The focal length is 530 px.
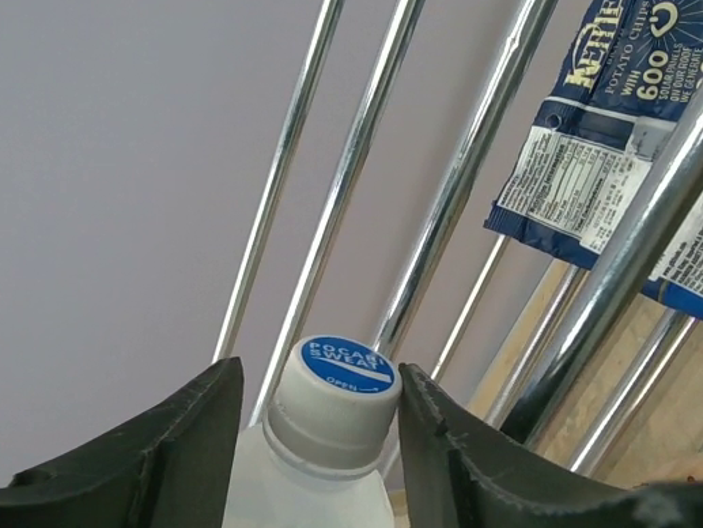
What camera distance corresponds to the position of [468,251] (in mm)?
502

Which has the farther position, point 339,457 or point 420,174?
point 420,174

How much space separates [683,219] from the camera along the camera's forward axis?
10.3cm

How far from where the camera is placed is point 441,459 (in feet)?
0.266

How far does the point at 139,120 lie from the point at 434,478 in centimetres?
30.0

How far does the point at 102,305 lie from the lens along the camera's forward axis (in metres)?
0.369

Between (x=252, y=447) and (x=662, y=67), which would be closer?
(x=252, y=447)

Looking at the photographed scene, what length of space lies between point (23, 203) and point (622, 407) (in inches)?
18.77

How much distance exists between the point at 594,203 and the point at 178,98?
246 millimetres

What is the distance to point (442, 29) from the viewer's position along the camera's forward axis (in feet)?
1.209

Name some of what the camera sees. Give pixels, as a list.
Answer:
- clear plastic bottle (328, 410)

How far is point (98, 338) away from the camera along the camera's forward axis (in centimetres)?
38.1

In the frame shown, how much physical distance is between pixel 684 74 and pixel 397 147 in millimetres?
195

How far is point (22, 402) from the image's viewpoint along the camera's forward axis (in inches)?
15.07

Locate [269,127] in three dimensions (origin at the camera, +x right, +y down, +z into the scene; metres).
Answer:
(-0.054, -0.090, 0.354)

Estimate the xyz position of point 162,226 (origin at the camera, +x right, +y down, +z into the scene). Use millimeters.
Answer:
(-128, -25, 358)

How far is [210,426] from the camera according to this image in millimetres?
104

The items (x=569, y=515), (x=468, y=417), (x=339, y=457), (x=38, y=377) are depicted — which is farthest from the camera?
(x=38, y=377)
